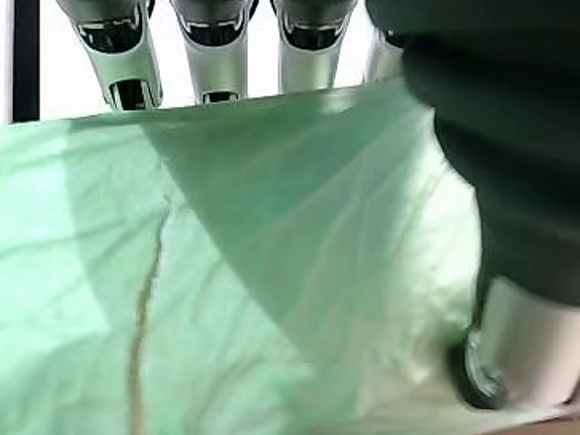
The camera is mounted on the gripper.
The spot at [205, 320] is less than 5.8 centimetres from camera, true? (yes/no)

No

What's the depth to the spot at [179, 296]? Spell it out.

Eleven centimetres

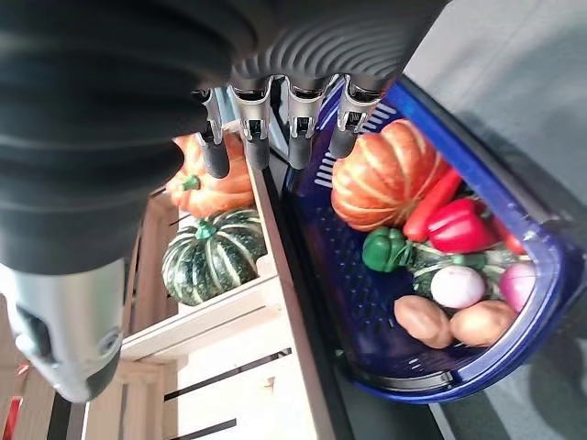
The spot at [470, 210] is less than 20 centimetres from camera, true? (yes/no)

No

What's the depth to the spot at [348, 74]? Spell it out.

Nine centimetres

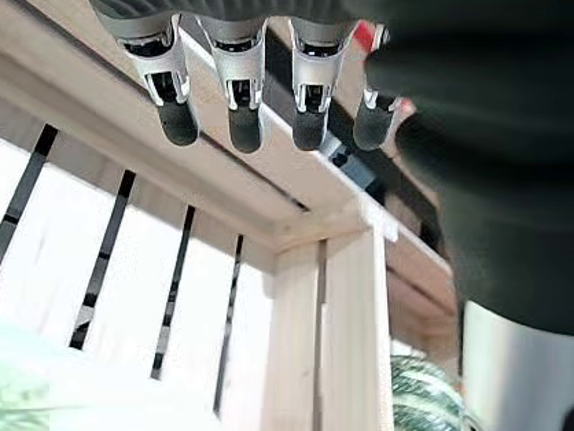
The spot at [88, 273] is less than 18 centimetres from camera, true? (yes/no)

No

What's the depth to the spot at [21, 24]? Spell it out.

Thirty centimetres

